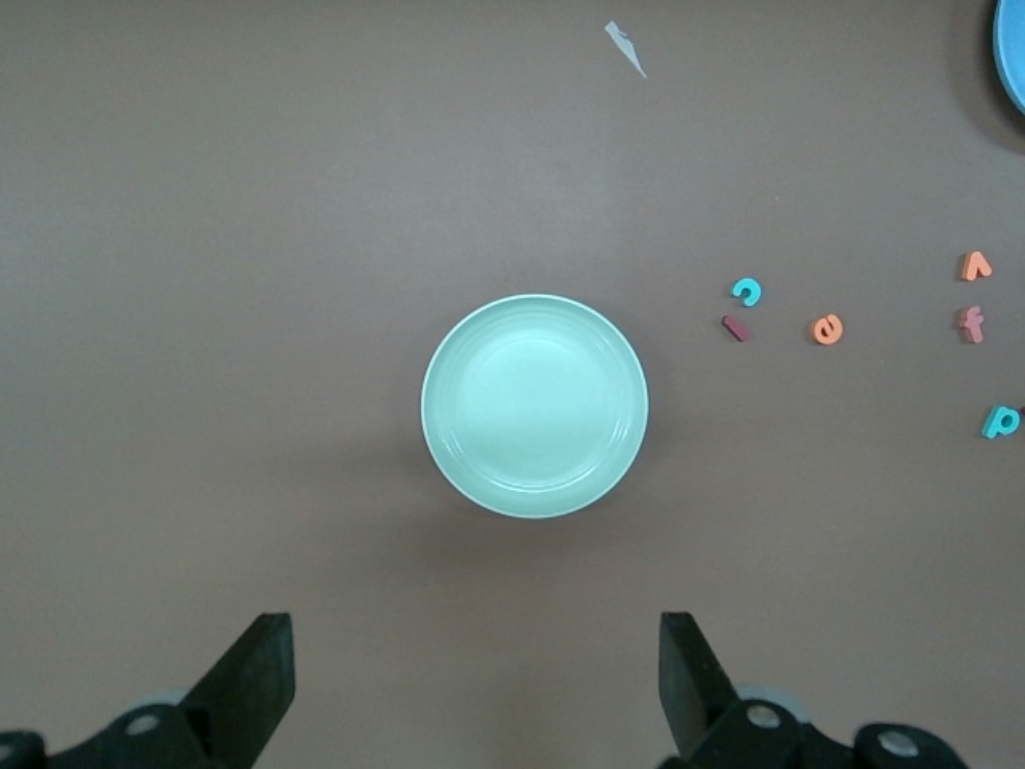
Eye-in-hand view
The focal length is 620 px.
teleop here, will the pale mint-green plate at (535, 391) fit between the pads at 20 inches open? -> Yep
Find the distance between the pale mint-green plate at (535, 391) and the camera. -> About 21.9 inches
